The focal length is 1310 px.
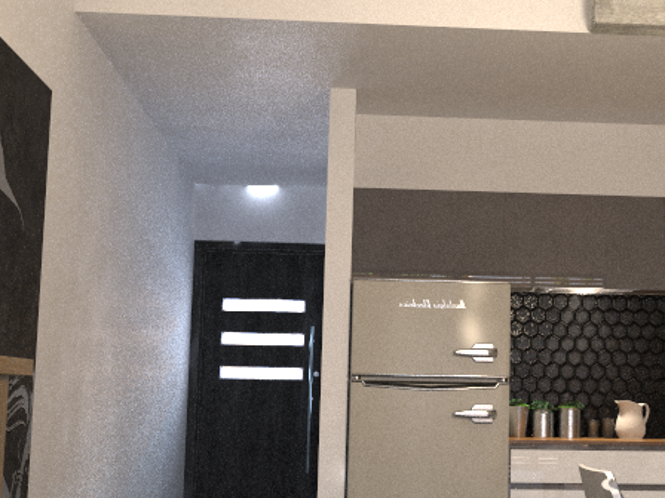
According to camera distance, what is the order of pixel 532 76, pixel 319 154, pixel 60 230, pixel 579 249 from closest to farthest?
pixel 60 230 < pixel 532 76 < pixel 579 249 < pixel 319 154

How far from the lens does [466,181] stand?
24.9 ft

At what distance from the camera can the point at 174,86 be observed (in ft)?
23.4

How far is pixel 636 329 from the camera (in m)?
7.48

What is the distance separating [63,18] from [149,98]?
1876 mm

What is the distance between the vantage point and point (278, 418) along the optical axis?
10.3 m

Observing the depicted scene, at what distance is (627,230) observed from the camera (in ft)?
23.6

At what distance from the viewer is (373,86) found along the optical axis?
6.95m

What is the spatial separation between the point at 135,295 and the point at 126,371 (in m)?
0.47

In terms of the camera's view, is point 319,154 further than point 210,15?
Yes

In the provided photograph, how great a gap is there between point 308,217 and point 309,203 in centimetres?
11

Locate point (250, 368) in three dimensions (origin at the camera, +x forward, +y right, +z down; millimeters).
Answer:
(10392, -632, 929)

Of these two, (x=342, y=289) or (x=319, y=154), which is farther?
(x=319, y=154)

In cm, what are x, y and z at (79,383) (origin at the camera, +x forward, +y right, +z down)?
(617, -114, 61)

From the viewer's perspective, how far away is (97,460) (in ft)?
21.9

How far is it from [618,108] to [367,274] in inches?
66.4

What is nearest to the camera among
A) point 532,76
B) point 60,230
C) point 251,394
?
point 60,230

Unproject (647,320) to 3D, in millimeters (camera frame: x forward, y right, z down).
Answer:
(7485, 1824, 419)

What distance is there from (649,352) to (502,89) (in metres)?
1.81

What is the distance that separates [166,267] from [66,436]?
308cm

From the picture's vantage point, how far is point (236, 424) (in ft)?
33.8

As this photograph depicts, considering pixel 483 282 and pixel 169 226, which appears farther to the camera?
pixel 169 226

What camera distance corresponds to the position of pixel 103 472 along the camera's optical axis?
269 inches
